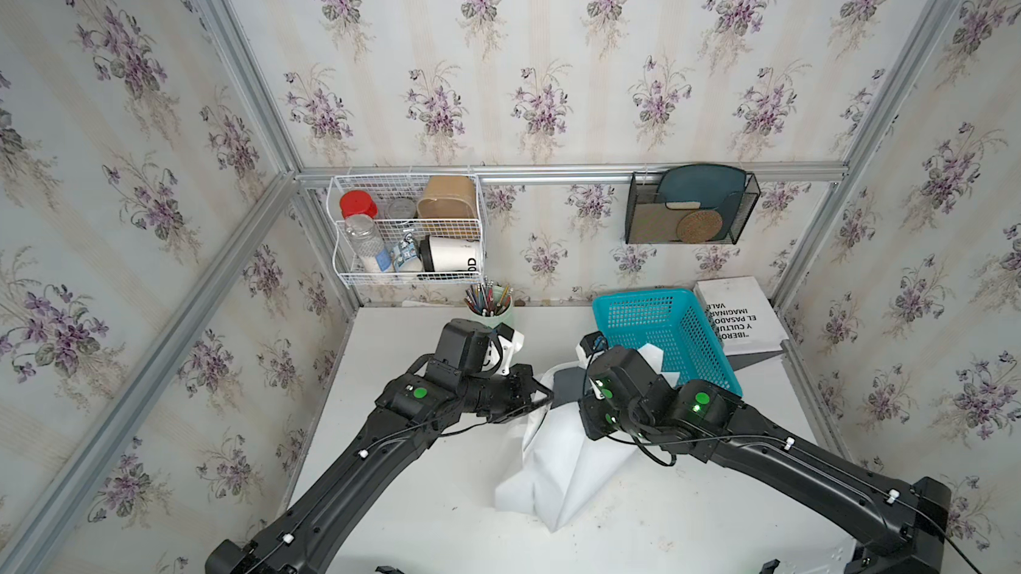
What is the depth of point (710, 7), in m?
0.772
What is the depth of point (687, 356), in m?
1.107
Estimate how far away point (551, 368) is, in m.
0.742
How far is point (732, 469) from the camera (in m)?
0.487
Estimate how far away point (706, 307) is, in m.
1.121
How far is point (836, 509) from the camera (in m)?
0.433
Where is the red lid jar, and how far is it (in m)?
(354, 202), 0.940 m
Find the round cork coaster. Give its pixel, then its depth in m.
(693, 226), 0.993 m
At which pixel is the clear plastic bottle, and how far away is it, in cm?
(366, 245), 93.3 cm
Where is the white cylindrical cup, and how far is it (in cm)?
(436, 254), 93.8 cm
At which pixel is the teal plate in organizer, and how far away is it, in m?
(706, 187), 0.945 m
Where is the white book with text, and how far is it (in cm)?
(744, 319), 108.7 cm
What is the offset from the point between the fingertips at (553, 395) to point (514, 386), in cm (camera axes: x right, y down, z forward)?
-5.8, -2.3, -8.0
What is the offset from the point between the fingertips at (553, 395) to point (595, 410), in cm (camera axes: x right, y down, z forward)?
5.9, 1.1, -8.9
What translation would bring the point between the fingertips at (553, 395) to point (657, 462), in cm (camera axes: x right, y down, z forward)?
13.7, 7.2, -13.5
